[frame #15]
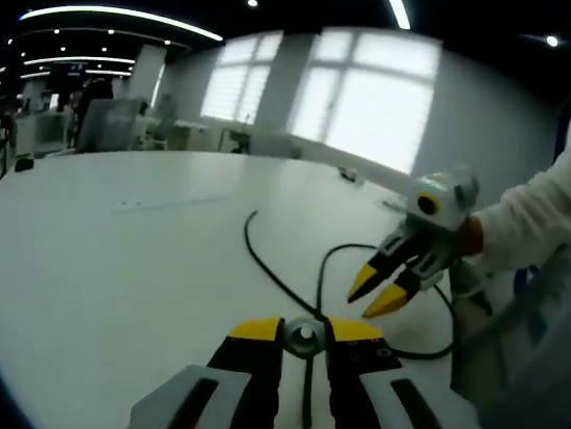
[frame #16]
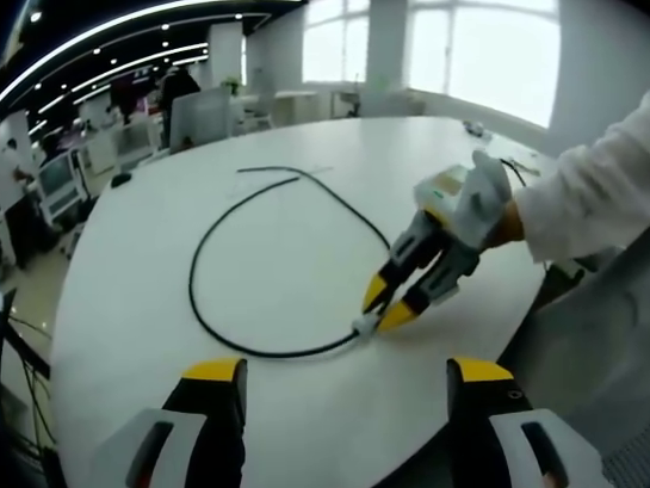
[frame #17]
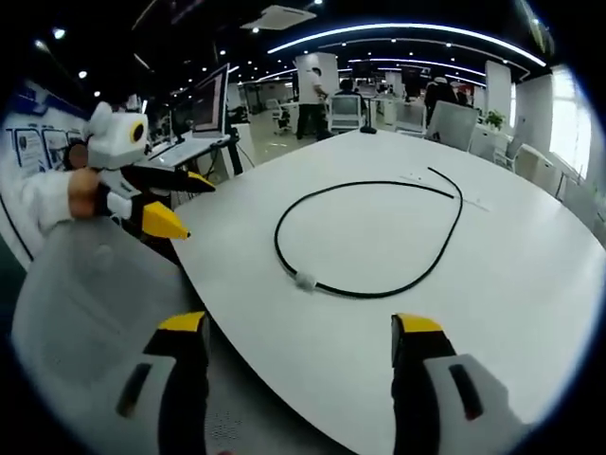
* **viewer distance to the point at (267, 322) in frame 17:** 24 centimeters
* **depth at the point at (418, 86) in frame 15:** 182 centimeters
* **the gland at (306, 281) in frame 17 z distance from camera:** 28 centimeters
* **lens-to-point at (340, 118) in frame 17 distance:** 230 centimeters
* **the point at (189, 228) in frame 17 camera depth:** 44 centimeters
